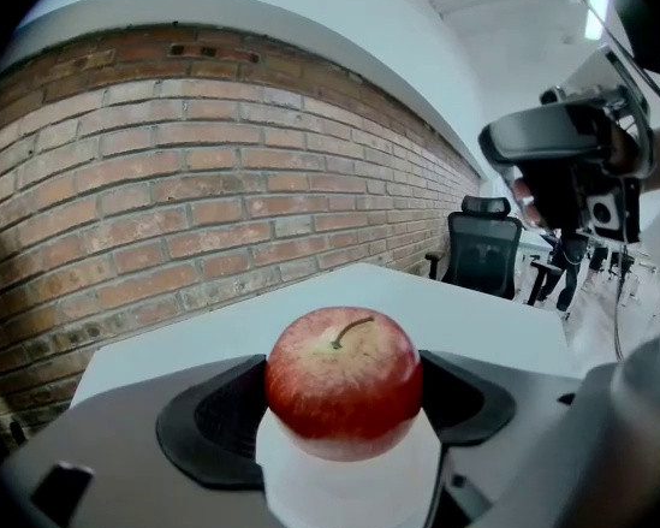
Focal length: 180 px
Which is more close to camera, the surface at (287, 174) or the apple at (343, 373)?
apple at (343, 373)
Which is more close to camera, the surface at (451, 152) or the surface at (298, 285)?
surface at (298, 285)
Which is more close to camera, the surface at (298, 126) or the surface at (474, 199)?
surface at (298, 126)
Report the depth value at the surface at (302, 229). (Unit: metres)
0.494
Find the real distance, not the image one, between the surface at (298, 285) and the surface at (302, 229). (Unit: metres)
0.155
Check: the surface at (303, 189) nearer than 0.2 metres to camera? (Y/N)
N
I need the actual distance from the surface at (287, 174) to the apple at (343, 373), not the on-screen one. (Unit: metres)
0.483
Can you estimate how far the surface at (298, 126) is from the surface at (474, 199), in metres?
1.276
